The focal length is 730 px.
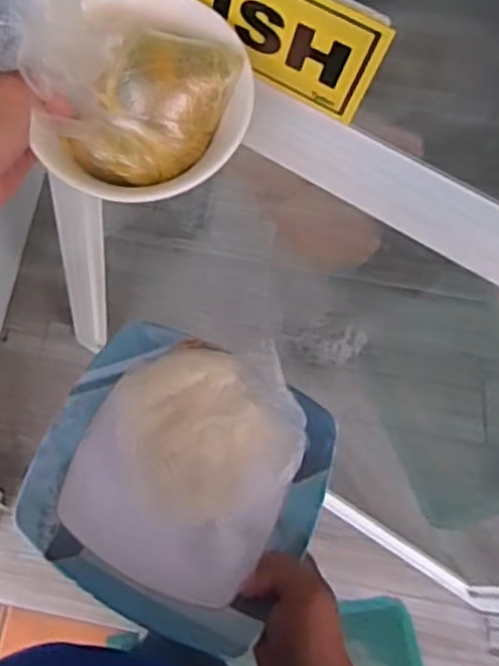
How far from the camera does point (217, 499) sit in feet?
1.850

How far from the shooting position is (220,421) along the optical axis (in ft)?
1.868

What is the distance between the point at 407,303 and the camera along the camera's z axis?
162.6 cm

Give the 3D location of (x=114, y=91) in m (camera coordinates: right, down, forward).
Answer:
(-0.091, -0.163, 0.469)

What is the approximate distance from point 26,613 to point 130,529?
88.5cm

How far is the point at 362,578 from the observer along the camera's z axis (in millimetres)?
1465

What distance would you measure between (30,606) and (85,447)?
878 mm

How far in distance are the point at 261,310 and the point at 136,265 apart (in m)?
0.283

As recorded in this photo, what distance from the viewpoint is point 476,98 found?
6.687 ft

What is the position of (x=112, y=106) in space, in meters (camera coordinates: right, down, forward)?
(-0.093, -0.154, 0.472)

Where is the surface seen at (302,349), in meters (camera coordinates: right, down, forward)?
(0.095, 0.025, 1.570)

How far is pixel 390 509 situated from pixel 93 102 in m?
1.196

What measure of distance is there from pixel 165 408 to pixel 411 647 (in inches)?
40.45

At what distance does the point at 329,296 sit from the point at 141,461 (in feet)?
3.408

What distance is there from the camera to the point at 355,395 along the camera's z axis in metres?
1.550

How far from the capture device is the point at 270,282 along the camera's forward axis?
1.586 metres

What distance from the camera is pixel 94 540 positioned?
1.857 feet

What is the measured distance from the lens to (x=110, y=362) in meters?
0.606
